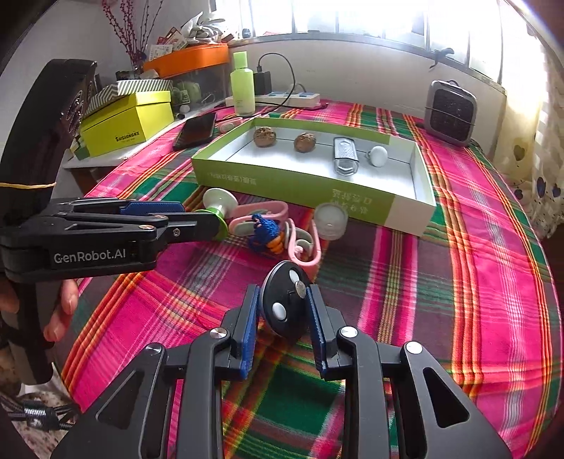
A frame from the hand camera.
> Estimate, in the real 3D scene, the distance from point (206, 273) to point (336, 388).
11.9 cm
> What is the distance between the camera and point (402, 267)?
14.7 cm
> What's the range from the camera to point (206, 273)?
15.6 cm
